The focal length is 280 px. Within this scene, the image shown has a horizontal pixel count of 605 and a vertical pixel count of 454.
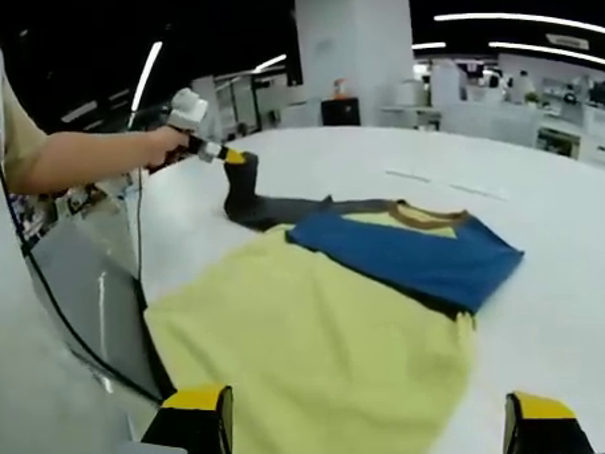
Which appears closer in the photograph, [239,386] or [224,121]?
[239,386]

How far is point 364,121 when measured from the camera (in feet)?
9.360

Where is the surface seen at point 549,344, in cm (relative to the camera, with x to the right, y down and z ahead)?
(21.0, 9.8, 15.6)

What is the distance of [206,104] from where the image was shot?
49.7 centimetres

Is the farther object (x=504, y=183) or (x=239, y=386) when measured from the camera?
(x=504, y=183)

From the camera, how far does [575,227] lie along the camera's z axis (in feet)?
0.950

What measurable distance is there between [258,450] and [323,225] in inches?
12.85

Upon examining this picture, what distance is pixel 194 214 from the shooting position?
2.169 feet

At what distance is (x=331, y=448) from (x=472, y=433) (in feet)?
0.323

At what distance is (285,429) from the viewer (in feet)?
0.543

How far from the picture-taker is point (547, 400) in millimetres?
57

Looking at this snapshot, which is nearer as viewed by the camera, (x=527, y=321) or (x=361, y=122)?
(x=527, y=321)

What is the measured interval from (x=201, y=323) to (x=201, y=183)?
73.8 centimetres

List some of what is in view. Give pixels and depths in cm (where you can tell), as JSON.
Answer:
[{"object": "blue sleeve", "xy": [414, 260], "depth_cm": 30.3}, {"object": "dark cable", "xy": [68, 327]}, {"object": "dark grey sleeve", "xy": [275, 203], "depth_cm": 58.0}]

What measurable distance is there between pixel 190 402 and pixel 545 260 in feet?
1.256

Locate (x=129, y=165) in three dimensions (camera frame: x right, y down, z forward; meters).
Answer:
(-0.306, -0.113, 0.416)

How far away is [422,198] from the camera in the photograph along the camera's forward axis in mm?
475

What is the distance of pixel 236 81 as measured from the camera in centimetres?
510.8
